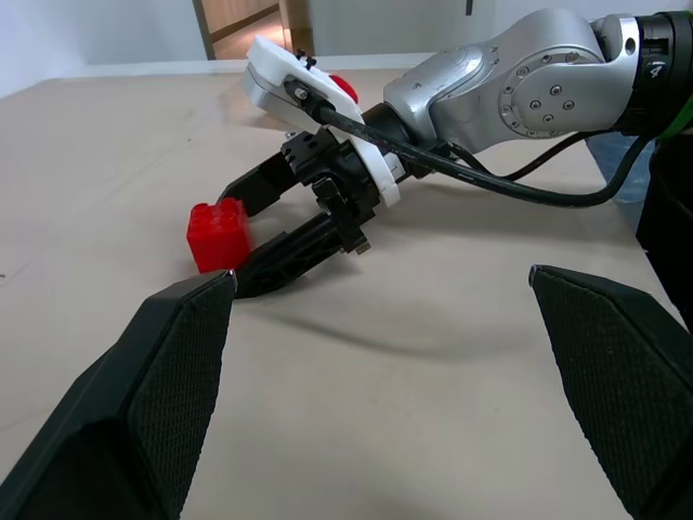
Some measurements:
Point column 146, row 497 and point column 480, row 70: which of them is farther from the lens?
point column 480, row 70
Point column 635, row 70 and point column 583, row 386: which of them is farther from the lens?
point column 635, row 70
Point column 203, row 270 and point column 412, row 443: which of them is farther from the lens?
point column 203, row 270
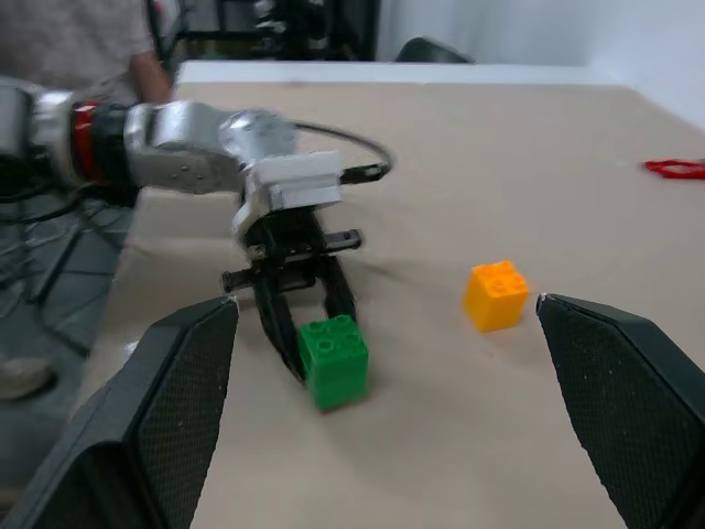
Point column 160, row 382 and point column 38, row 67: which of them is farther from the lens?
point column 38, row 67
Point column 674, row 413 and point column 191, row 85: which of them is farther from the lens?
point column 191, row 85
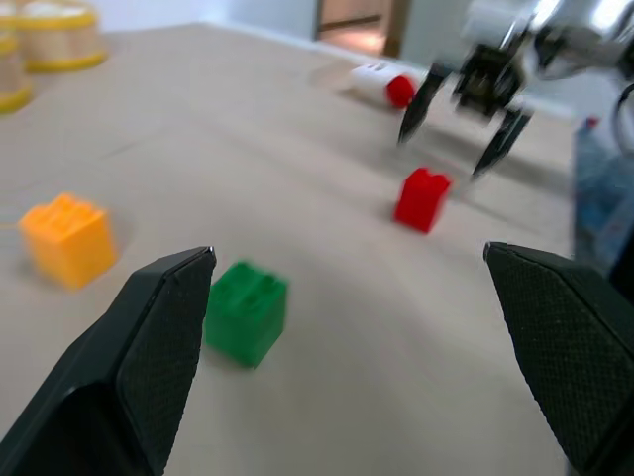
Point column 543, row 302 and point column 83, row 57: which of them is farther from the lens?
point column 83, row 57
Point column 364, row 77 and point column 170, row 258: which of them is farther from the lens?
point column 364, row 77
